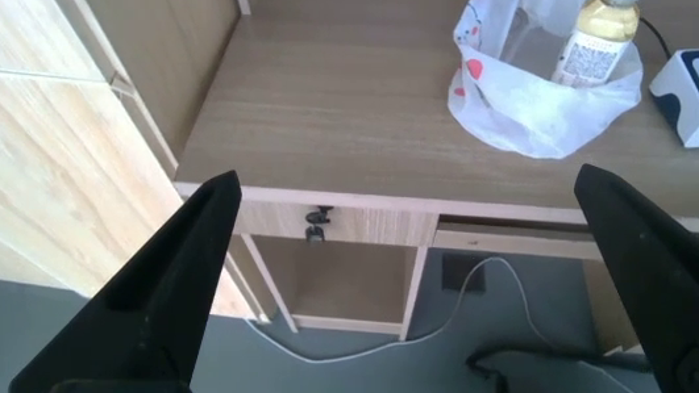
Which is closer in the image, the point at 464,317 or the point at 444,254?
the point at 464,317

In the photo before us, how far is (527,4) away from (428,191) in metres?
0.371

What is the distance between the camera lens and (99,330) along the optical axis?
7.7 centimetres

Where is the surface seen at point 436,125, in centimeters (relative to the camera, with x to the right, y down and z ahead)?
(10.8, -8.9, 54.9)

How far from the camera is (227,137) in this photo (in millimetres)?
542

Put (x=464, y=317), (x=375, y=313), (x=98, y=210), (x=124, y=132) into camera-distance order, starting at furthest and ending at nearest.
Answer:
(x=464, y=317) → (x=375, y=313) → (x=98, y=210) → (x=124, y=132)

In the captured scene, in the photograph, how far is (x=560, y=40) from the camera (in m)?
0.627

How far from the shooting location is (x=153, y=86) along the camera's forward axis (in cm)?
49.9

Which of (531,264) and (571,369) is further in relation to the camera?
(531,264)

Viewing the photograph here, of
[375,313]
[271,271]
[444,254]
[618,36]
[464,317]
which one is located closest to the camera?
[618,36]

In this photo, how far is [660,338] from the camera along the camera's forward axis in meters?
0.091

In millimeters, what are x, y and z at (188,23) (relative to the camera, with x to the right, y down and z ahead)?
(-202, -217, 555)

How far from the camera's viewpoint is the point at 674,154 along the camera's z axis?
518 millimetres

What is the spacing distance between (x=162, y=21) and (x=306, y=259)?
69.2 centimetres

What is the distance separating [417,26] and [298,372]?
2.695ft

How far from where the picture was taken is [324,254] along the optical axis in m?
1.094

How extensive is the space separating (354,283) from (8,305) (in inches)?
36.69

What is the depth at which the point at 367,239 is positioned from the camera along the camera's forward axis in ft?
1.990

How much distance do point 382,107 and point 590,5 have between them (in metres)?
0.255

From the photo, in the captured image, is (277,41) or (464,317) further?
(464,317)

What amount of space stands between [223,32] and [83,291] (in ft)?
2.565

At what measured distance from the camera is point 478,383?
1021mm

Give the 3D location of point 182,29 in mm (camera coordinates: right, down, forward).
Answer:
(-204, -203, 540)
